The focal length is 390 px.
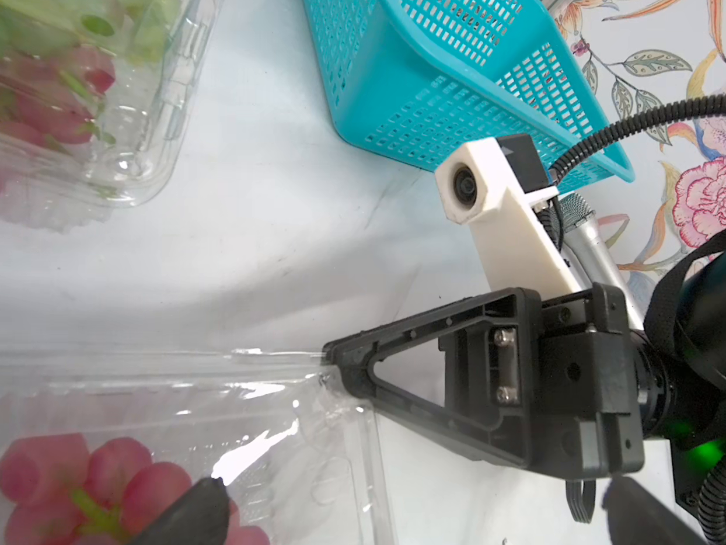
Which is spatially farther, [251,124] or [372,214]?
[372,214]

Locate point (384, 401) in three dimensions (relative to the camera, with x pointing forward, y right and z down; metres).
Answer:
(0.145, 0.009, 0.045)

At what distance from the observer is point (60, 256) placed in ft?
0.556

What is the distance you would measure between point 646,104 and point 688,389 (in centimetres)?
55.3

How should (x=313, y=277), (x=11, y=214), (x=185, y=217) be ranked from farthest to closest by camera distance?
(x=313, y=277) > (x=185, y=217) > (x=11, y=214)

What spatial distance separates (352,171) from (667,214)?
0.522 meters

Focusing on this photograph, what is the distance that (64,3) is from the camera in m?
0.150

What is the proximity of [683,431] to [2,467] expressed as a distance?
0.253 metres

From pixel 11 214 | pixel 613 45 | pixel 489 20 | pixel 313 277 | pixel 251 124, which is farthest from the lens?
pixel 613 45

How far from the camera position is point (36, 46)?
0.470ft

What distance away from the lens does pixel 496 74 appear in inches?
19.92

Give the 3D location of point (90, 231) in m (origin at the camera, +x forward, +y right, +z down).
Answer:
(0.179, -0.109, -0.015)

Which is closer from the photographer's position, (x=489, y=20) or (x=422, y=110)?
(x=422, y=110)

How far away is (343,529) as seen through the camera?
7.05 inches

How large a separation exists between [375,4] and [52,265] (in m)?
0.190

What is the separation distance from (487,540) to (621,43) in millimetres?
662

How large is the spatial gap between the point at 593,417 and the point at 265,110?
246 mm

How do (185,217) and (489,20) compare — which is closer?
(185,217)

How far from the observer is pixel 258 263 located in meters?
0.214

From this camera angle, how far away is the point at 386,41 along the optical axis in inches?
8.56

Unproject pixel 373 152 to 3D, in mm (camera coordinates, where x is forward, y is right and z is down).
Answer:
(304, 10, -86)

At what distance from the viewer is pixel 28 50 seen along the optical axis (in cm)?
14.2

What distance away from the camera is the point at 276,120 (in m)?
0.269
